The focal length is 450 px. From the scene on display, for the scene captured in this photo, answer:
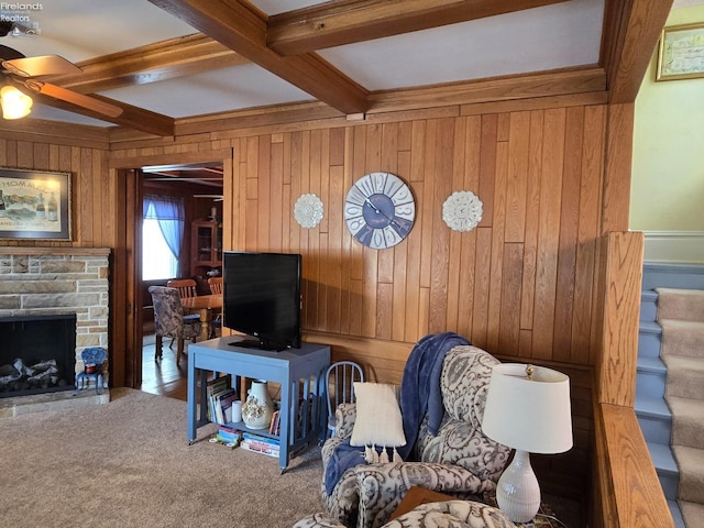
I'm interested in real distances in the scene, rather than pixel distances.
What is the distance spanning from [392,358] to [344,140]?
1.60m

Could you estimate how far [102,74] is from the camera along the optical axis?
2592 millimetres

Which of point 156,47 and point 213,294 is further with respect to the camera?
point 213,294

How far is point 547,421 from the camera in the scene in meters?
1.39

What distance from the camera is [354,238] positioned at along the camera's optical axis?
3254mm

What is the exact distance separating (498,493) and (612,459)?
0.39 metres

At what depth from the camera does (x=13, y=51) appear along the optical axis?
217cm

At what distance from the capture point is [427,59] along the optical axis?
8.11 feet

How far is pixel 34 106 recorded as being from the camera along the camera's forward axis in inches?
141

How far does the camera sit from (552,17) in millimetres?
1949

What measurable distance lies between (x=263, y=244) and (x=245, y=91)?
1.17m

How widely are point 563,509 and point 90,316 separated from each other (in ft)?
13.6

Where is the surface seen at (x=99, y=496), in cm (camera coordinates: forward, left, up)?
(258, 145, -134)

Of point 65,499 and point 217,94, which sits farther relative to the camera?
point 217,94

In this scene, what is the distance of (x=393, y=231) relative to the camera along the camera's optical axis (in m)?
3.10

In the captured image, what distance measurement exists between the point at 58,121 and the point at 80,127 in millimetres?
179

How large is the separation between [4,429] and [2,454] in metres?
0.51

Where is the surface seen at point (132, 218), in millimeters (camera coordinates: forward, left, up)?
(4531, 2208, 459)

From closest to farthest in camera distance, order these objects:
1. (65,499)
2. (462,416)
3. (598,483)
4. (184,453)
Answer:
(598,483), (462,416), (65,499), (184,453)

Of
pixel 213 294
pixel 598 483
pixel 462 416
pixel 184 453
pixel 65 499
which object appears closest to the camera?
pixel 598 483

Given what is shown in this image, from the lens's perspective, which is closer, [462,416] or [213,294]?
[462,416]

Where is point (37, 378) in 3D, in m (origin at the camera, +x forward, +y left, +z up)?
(4.09, 2.85, -1.04)

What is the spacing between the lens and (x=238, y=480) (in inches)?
110
